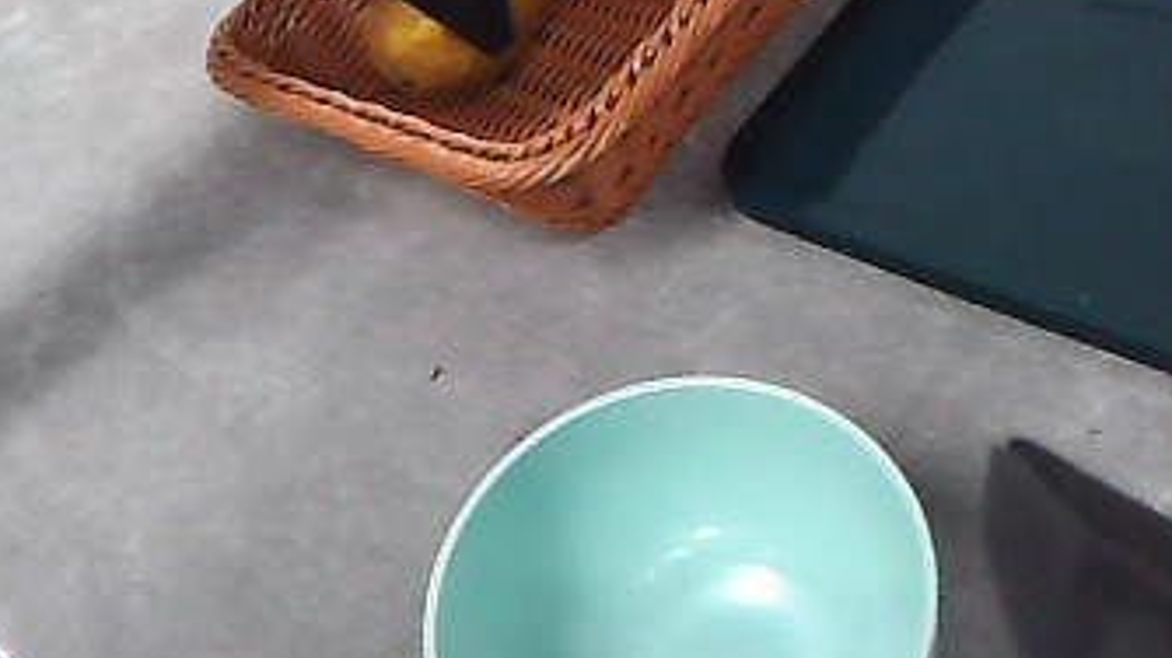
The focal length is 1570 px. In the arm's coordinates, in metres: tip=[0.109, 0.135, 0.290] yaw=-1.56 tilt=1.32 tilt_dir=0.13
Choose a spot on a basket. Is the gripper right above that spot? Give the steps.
Basket: at (659, 64)
Spot straight below the gripper: below the image
Error right in the image ≈ -0.004 m
Error up in the image ≈ 0.319 m
Image right, in the arm's axes = (cos(yaw), sin(yaw)) = (cos(-1.56), sin(-1.56)) = (0.011, -1.000)
Image up, in the arm's axes = (-sin(yaw), cos(yaw)) = (1.000, 0.011)
Move = error right × image right + error up × image up = -0.004 × (0.011, -1.000) + 0.319 × (1.000, 0.011) = (0.319, 0.008) m
New position = tip + move = (0.109, 0.135) + (0.319, 0.008) = (0.428, 0.143) m
Length of the move = √(0.319² + 0.008²) = 0.319 m
Lined up (within 0.02 m)? 0.319 ≥ 0.02, so no
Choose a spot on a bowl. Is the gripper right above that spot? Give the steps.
Bowl: at (687, 624)
Spot straight below the gripper: below the image
Error right in the image ≈ -0.035 m
Error up in the image ≈ 0.162 m
Image right, in the arm's axes = (cos(yaw), sin(yaw)) = (cos(-1.56), sin(-1.56)) = (0.011, -1.000)
Image up, in the arm's axes = (-sin(yaw), cos(yaw)) = (1.000, 0.011)
Move = error right × image right + error up × image up = -0.035 × (0.011, -1.000) + 0.162 × (1.000, 0.011) = (0.162, 0.037) m
New position = tip + move = (0.109, 0.135) + (0.162, 0.037) = (0.271, 0.172) m
Length of the move = √(0.162² + 0.037²) = 0.166 m
Lined up (within 0.02 m)? 0.166 ≥ 0.02, so no
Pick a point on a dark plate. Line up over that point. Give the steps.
Dark plate: at (1145, 173)
Spot straight below the gripper: below the image
Error right in the image ≈ 0.118 m
Error up in the image ≈ 0.278 m
Image right, in the arm's axes = (cos(yaw), sin(yaw)) = (cos(-1.56), sin(-1.56)) = (0.011, -1.000)
Image up, in the arm's axes = (-sin(yaw), cos(yaw)) = (1.000, 0.011)
Move = error right × image right + error up × image up = 0.118 × (0.011, -1.000) + 0.278 × (1.000, 0.011) = (0.279, -0.115) m
New position = tip + move = (0.109, 0.135) + (0.279, -0.115) = (0.388, 0.020) m
Length of the move = √(0.279² + (-0.115)²) = 0.302 m
Lined up already (within 0.02 m)? 0.302 ≥ 0.02, so no
